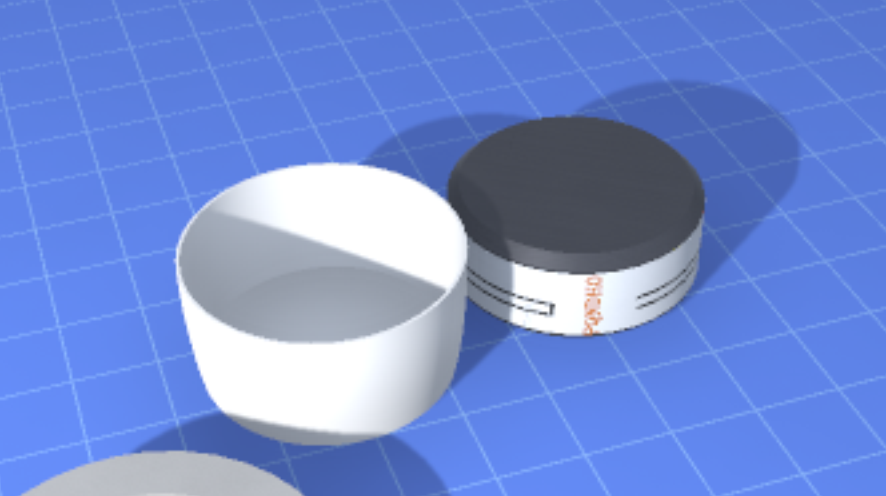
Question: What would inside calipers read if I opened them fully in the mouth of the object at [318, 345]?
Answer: 9 cm.

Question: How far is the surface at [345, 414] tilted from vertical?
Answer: 6 degrees.

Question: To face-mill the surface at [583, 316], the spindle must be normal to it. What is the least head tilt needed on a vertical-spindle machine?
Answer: 90 degrees.

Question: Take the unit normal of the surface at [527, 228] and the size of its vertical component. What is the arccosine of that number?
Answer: 0 degrees.

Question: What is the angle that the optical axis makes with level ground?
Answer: 39 degrees.

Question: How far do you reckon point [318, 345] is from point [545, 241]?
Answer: 9 cm.

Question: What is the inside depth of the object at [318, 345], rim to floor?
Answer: 4 cm.

